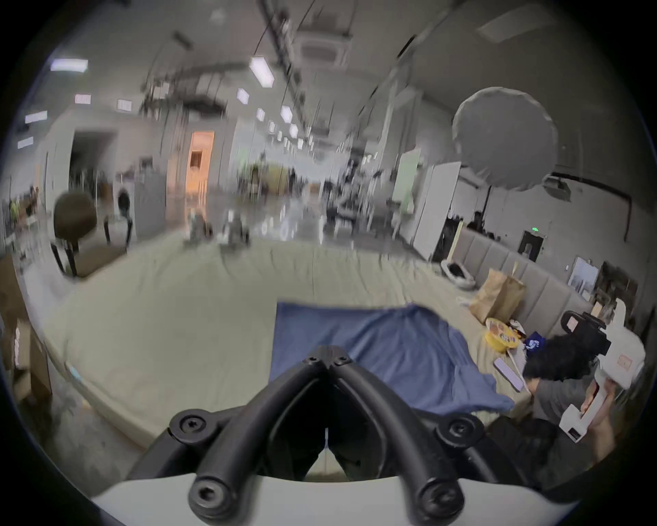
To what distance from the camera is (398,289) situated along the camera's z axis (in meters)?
0.849

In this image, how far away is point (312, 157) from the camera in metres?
6.580

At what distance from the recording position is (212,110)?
4.495 m

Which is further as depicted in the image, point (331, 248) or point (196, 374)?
point (331, 248)

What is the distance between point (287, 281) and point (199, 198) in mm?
5861

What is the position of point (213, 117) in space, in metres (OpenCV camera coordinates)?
(-4.169, -5.326, 4.907)

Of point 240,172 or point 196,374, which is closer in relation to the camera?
point 196,374

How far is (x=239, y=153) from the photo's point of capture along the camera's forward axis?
587.8 cm

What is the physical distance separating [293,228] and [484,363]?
3.326 metres

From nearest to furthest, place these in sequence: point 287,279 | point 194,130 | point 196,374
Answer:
point 196,374 → point 287,279 → point 194,130

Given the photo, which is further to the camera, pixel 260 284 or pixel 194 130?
pixel 194 130

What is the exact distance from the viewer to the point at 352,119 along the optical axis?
6.018m

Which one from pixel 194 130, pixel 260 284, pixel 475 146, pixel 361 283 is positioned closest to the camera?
pixel 260 284

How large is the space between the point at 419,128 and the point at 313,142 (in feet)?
12.520

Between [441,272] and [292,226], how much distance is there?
289.0 centimetres

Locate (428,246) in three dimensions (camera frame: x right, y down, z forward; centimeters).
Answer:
(181.1, -32.3, 320.7)

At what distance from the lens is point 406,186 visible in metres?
4.136

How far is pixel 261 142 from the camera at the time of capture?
600.5cm

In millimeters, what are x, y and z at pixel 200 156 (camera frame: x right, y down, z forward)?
(-4682, -3920, 5392)

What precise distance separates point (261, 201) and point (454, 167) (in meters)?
5.133

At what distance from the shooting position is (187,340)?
0.356 m

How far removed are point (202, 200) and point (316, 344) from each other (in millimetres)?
5923

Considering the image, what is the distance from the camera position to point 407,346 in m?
0.512
